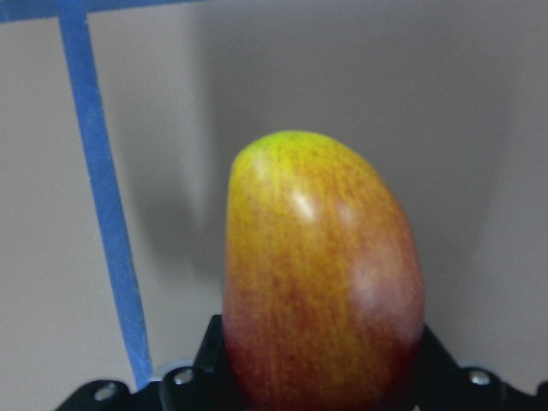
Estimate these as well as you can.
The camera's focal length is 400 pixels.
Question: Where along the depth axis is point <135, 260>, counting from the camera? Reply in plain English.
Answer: From where the picture was taken, point <135, 260> is about 16.3 cm away.

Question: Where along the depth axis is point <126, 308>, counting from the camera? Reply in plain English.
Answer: From where the picture was taken, point <126, 308> is about 17.0 cm away.

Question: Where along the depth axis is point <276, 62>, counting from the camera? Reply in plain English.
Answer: From where the picture was taken, point <276, 62> is about 14.0 cm away.

